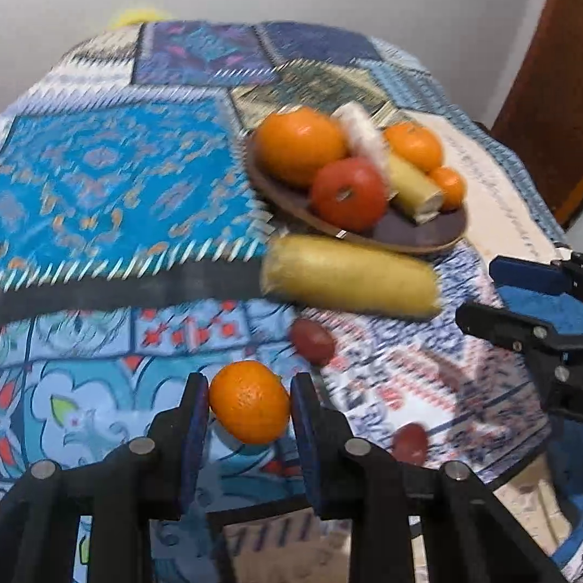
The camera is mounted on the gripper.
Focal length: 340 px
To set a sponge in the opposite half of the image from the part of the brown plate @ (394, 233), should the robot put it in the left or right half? left
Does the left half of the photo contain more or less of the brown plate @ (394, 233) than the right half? less
